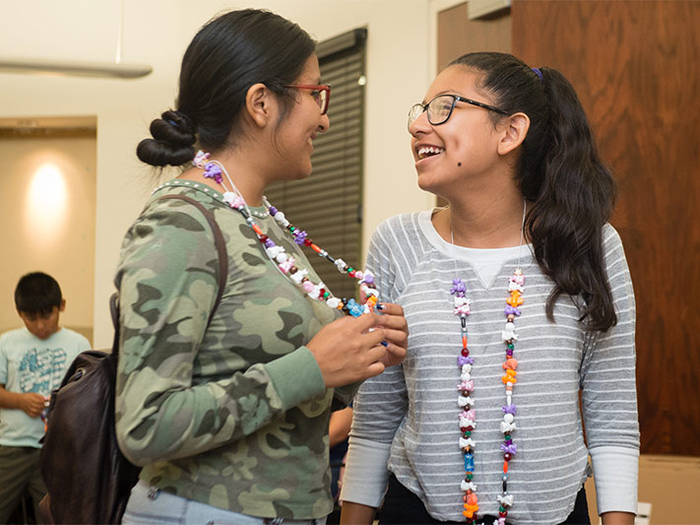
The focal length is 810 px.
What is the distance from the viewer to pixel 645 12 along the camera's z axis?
2.77 metres

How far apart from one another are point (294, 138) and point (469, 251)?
0.46 metres

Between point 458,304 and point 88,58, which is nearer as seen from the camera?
point 458,304

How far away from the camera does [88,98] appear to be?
19.7 feet

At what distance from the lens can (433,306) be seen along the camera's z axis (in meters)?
1.62

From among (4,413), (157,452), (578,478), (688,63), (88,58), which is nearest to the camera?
(157,452)

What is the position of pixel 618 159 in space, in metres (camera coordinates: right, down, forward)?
(0.93, -0.36, 2.81)

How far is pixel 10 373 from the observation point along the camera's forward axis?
4515 millimetres

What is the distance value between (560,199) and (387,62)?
2851 millimetres

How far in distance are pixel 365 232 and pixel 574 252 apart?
294cm

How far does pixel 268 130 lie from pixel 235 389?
1.60 ft

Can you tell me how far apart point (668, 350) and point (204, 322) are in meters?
2.08

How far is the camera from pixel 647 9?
2.77 m

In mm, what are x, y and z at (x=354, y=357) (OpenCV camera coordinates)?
(8, 147, 1266)

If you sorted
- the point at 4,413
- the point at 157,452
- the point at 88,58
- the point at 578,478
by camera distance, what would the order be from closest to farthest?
1. the point at 157,452
2. the point at 578,478
3. the point at 4,413
4. the point at 88,58

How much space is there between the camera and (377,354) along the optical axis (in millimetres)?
1309

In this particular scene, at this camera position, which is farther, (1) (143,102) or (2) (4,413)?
(1) (143,102)

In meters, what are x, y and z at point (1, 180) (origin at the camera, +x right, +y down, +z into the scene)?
(-2.73, -0.64, 6.37)

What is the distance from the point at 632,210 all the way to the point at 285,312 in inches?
75.0

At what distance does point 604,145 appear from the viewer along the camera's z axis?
2.81 metres

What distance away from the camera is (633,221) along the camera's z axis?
279 cm

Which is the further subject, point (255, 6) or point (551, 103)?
point (255, 6)

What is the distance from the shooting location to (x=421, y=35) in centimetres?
420
